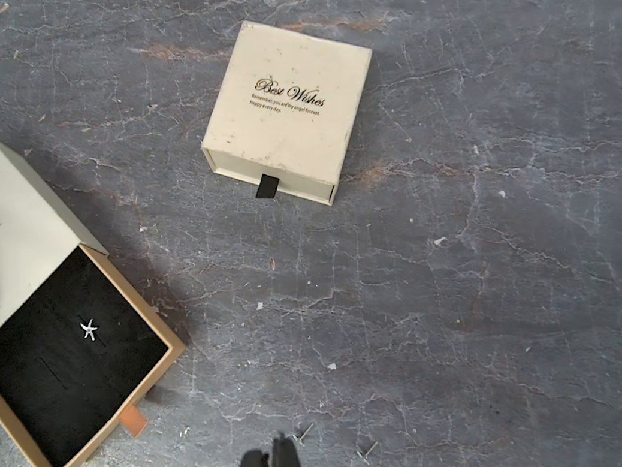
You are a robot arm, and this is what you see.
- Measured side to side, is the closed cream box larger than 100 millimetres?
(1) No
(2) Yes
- 1
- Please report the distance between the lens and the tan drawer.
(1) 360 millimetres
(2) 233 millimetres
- 2
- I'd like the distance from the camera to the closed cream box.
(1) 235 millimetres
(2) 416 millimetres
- 1
